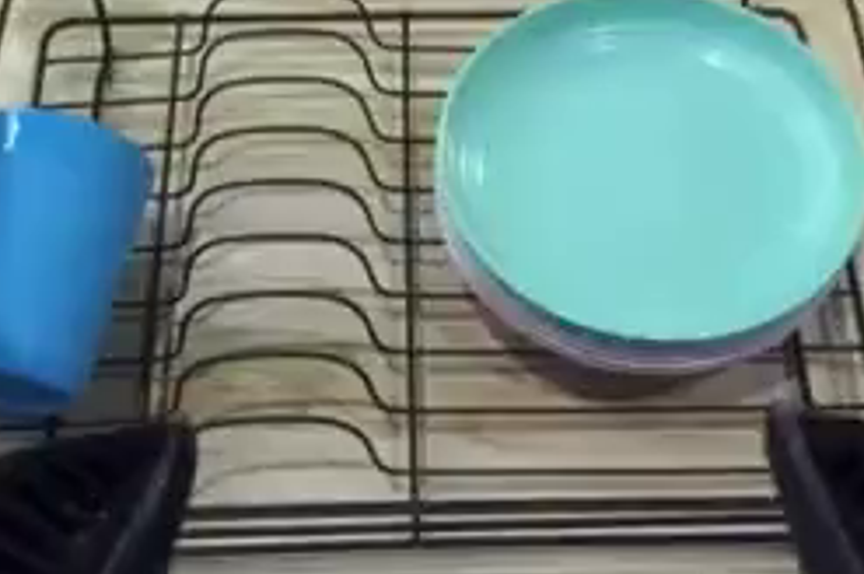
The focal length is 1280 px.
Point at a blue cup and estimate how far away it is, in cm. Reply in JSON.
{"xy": [54, 183], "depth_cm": 48.3}
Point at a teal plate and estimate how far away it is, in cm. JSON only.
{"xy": [652, 176], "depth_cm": 53.3}
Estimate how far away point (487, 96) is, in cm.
54.3
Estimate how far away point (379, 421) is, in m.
0.532
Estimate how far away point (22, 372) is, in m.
0.464
